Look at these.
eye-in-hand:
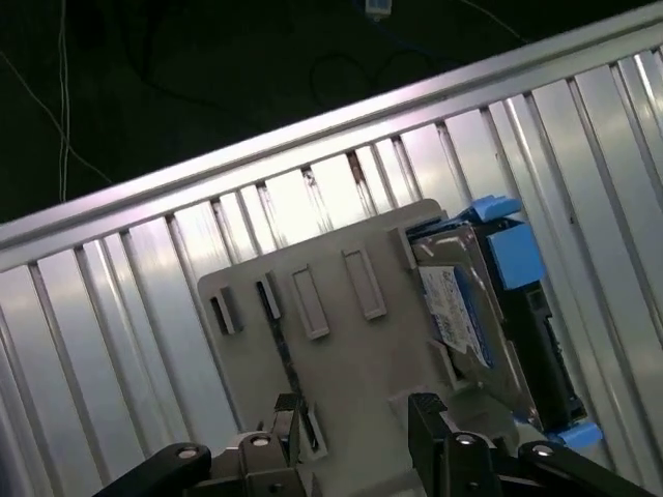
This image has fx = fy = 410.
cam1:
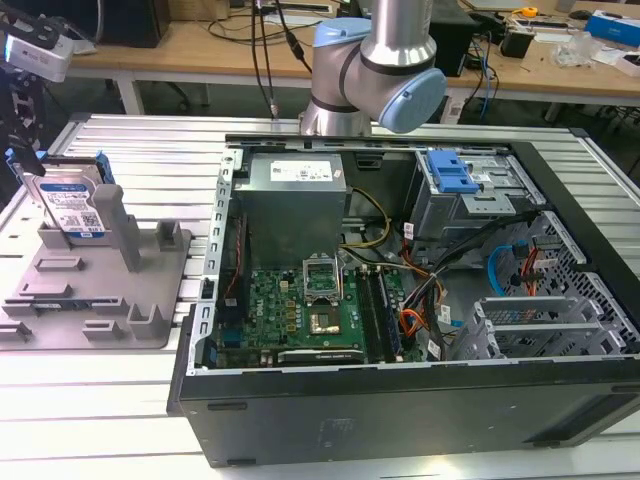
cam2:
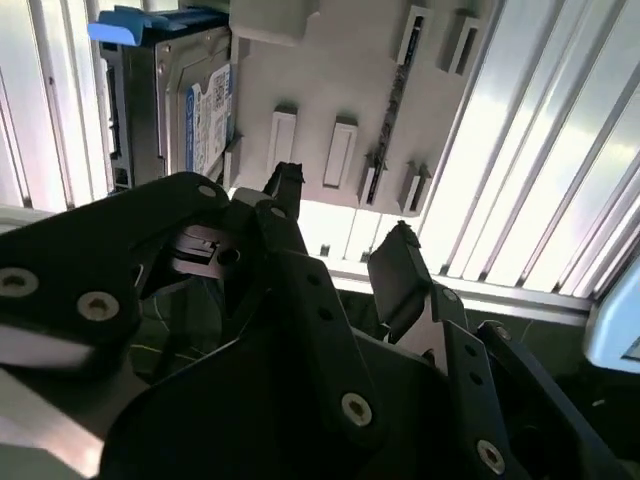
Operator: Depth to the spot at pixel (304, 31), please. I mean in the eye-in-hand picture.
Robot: 1.180 m
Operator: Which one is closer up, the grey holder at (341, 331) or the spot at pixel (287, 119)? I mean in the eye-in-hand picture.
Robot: The grey holder at (341, 331)
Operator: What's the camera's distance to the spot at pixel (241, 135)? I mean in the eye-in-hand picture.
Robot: 1.182 m
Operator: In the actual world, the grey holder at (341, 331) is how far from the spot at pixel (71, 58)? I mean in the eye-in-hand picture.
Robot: 1.297 m
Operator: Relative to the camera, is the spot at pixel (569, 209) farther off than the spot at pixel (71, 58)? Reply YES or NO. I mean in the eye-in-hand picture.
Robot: NO
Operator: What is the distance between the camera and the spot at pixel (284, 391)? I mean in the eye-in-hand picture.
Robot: 0.328 m
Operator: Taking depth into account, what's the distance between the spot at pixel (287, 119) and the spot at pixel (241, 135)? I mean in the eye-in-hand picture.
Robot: 0.139 m
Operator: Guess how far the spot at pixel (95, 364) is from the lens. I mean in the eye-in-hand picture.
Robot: 0.335 m
